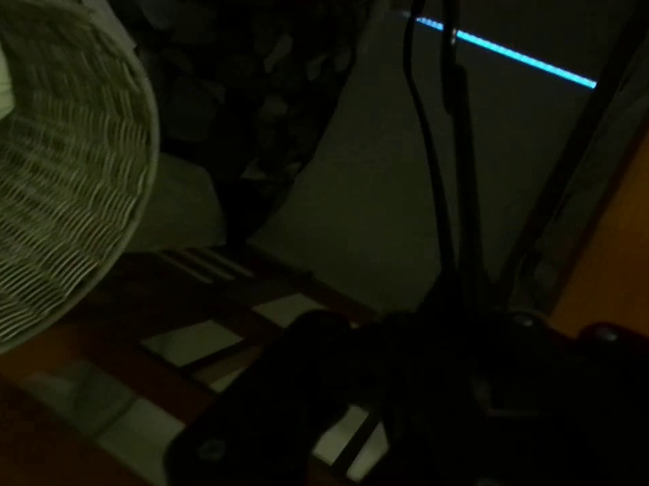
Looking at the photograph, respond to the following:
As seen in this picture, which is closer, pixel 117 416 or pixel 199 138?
pixel 117 416

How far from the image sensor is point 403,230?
1.400 metres

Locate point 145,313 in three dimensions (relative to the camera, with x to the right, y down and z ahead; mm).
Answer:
(-316, 125, 905)

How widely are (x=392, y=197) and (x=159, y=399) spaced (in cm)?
84.8

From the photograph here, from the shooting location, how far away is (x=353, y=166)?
4.681 ft

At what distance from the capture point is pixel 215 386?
33.25 inches

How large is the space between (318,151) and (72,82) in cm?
102.1

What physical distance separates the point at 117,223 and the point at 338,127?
1018 mm

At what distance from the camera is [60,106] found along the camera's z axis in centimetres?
48.9

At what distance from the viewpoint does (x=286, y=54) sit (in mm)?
1036

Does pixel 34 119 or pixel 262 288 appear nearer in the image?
pixel 34 119

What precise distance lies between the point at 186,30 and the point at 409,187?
76.3 cm

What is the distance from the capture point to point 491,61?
4.282ft

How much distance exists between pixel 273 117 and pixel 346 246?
488 mm

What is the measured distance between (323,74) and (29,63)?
2.711 feet

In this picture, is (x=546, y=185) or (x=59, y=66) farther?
(x=546, y=185)

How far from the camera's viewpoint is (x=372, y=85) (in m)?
1.387

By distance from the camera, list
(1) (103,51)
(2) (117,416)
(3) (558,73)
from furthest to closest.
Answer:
(3) (558,73) → (2) (117,416) → (1) (103,51)

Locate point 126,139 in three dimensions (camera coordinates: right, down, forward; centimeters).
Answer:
(-18.2, -9.6, 47.5)

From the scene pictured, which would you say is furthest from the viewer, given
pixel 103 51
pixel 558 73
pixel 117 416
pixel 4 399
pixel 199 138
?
pixel 558 73

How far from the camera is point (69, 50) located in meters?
0.429

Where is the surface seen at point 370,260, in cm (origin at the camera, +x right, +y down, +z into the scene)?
(13.7, 5.0, 144.7)

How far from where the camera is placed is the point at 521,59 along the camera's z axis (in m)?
1.275
